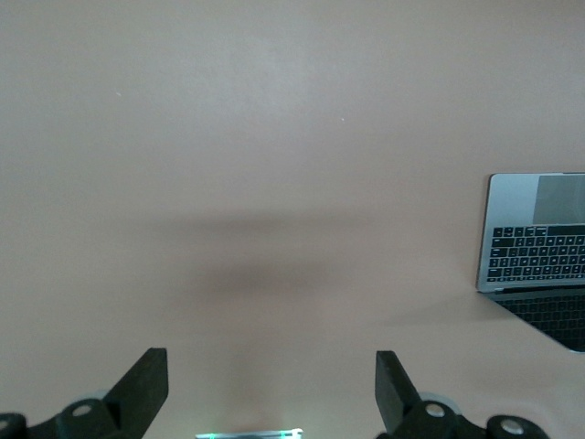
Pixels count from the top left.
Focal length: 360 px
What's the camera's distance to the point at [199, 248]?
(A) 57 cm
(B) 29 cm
A
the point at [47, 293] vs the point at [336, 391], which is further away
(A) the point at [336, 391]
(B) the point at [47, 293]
A
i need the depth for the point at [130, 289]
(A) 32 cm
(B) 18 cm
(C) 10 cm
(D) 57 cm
D
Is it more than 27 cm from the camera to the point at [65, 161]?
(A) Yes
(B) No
A
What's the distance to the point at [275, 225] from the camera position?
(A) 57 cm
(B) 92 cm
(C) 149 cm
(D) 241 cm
A
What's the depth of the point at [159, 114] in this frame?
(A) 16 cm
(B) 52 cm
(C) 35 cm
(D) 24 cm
B
